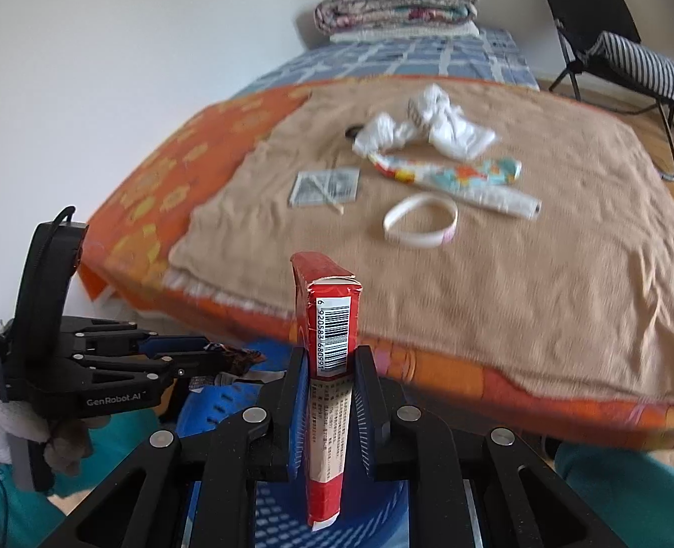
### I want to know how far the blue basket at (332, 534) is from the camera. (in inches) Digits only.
11.5

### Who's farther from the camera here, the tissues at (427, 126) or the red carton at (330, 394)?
tissues

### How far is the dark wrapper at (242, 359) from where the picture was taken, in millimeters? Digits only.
214

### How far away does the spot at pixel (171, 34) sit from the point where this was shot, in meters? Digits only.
0.637

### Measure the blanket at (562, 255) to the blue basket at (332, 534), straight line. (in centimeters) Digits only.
41.6

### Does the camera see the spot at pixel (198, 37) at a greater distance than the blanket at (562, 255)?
yes

